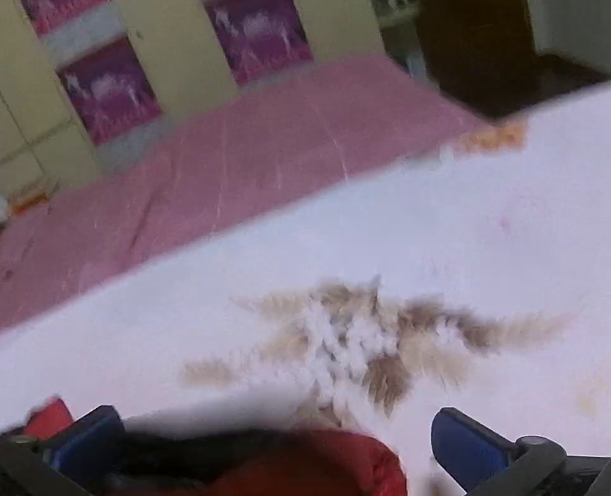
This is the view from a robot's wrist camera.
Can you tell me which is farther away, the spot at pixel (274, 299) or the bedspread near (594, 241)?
spot at pixel (274, 299)

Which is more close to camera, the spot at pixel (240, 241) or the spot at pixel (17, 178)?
spot at pixel (240, 241)

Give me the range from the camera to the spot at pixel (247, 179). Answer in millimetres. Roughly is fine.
1100

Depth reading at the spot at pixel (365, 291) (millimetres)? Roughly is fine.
283

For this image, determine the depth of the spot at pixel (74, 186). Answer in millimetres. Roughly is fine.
2126

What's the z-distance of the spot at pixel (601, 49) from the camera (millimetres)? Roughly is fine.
2135

